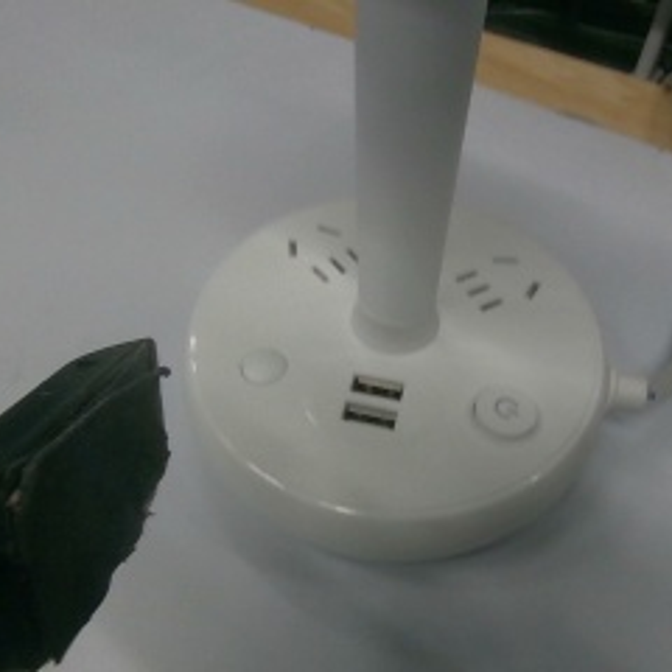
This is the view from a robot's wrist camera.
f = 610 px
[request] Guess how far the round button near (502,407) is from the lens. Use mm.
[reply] 152
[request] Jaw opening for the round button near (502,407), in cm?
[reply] 1.6
